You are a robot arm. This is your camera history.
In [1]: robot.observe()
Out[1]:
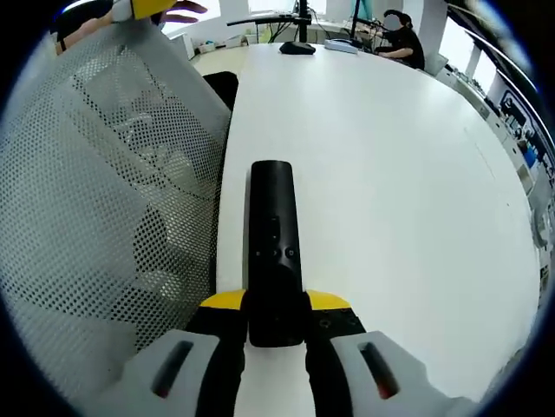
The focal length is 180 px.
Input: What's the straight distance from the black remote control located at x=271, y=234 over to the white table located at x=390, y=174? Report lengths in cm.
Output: 15.2 centimetres.
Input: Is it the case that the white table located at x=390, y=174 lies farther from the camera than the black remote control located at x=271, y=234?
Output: Yes.
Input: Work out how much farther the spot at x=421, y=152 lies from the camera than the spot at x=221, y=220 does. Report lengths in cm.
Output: 3.7 centimetres.
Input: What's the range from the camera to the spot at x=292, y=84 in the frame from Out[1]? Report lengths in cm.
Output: 27.0 centimetres.
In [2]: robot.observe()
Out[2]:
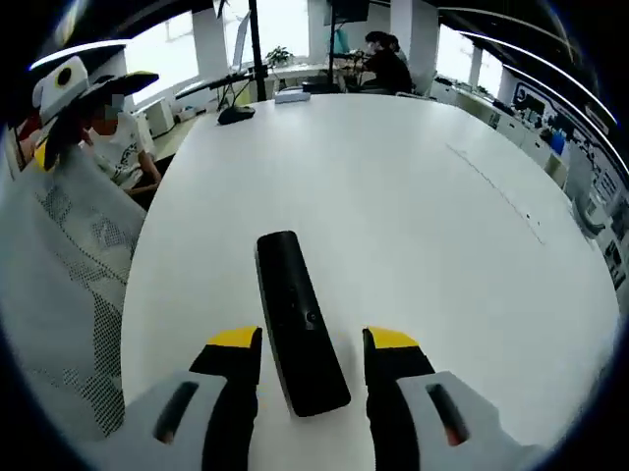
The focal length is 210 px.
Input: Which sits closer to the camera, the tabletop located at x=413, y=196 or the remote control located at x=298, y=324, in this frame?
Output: The remote control.
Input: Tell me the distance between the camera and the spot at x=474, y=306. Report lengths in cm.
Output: 13.9 centimetres.
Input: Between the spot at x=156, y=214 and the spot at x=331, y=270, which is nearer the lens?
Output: The spot at x=331, y=270.
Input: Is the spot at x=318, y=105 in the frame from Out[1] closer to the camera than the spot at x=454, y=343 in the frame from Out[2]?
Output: No.
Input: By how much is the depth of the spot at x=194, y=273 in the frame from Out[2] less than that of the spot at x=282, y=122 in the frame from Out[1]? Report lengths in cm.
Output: 3.9 centimetres.
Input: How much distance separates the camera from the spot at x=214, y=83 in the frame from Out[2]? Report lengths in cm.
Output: 54.1 centimetres.
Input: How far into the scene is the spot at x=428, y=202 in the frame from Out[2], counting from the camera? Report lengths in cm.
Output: 23.0 centimetres.
